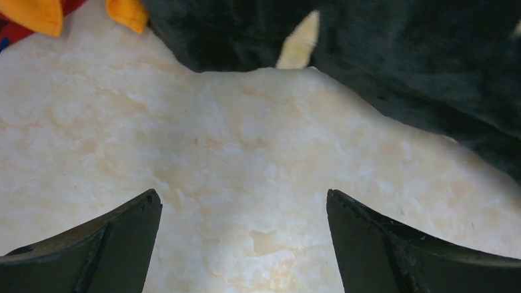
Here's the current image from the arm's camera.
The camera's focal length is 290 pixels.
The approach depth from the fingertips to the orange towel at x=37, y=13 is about 0.193 meters.
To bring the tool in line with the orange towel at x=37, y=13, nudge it left.
